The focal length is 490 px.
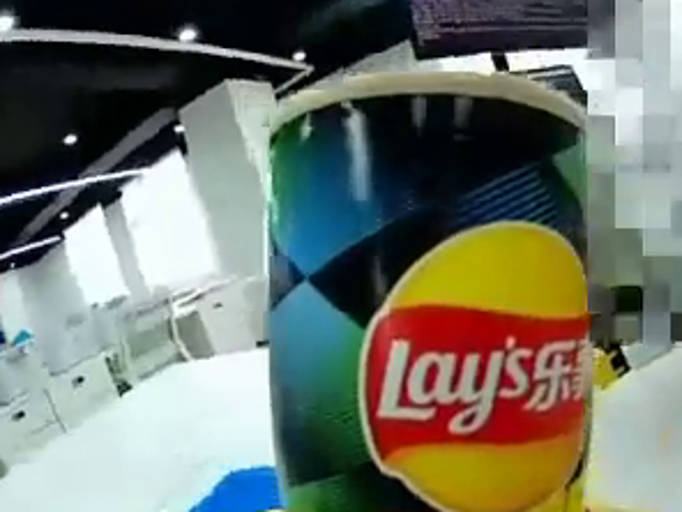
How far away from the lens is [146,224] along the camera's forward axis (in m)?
5.637

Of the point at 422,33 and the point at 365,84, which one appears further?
the point at 422,33

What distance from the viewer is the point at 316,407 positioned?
0.075 m

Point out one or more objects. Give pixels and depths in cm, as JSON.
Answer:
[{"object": "chip can", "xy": [427, 413], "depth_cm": 6.7}]

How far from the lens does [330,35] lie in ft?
14.246

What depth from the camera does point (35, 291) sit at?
5540 mm

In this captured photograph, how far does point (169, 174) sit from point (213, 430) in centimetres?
513.7

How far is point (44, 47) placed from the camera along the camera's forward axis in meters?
2.730

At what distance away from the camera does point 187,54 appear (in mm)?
3836

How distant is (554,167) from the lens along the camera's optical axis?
72 mm

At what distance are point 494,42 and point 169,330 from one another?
96.67 inches

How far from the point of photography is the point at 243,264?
453.7 centimetres

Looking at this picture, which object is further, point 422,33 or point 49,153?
point 49,153

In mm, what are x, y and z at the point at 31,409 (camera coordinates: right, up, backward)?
(-1510, -674, -1883)

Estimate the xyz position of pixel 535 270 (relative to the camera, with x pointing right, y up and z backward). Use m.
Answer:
(0.030, -0.002, -0.070)

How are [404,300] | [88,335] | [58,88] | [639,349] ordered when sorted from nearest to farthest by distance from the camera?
[404,300]
[639,349]
[88,335]
[58,88]

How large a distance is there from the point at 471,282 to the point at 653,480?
29.0 centimetres

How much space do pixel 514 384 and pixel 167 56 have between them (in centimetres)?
432.6
